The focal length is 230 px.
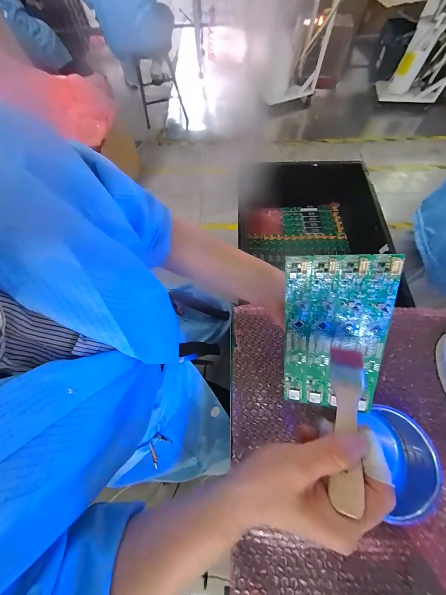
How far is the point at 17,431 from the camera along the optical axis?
0.148 metres

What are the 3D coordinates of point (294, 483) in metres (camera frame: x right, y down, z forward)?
(0.049, 0.127, 0.157)

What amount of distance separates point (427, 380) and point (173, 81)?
9.397ft

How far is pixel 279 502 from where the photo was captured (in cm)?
15.7

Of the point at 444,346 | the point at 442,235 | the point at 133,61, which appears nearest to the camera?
the point at 444,346

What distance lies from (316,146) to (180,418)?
90.24 inches

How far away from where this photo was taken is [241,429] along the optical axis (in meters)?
0.355

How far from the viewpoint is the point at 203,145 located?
1.918 metres

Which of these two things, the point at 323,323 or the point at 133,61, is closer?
the point at 323,323

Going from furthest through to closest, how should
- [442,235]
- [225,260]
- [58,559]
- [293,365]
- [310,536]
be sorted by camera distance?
[442,235]
[225,260]
[293,365]
[58,559]
[310,536]

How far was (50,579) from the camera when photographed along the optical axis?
16.9cm

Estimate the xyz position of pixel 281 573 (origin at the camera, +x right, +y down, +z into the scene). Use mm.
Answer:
(75, 358, 298)

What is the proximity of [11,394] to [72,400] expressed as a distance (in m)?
0.042

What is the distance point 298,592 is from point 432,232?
0.963 m

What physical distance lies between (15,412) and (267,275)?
26.7 cm

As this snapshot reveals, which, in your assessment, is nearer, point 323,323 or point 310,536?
point 310,536

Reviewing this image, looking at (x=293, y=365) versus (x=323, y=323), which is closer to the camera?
(x=323, y=323)

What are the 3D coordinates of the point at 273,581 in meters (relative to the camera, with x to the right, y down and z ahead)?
(0.064, 0.363, 0.293)

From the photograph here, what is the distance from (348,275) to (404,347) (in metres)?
0.286

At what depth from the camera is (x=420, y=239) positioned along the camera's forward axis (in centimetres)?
80.5

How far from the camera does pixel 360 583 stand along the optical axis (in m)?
0.291

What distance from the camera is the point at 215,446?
433 mm

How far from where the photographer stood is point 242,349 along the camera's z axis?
0.400 metres
